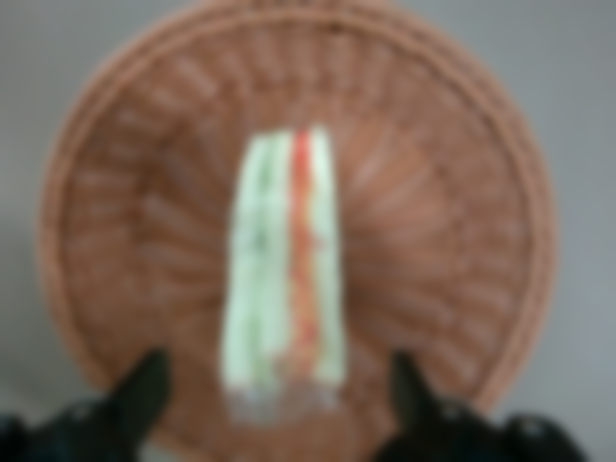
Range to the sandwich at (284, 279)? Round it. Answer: 15 centimetres
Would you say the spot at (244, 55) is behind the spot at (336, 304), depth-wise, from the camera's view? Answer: Yes
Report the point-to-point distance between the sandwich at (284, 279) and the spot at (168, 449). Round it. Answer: 17 centimetres
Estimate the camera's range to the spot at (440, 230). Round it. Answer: 24 centimetres
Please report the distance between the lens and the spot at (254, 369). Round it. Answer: 14 centimetres
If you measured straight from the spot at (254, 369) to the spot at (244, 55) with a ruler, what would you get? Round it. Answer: 17 centimetres
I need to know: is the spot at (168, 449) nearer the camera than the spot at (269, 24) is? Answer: No
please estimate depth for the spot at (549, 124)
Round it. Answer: 24 centimetres
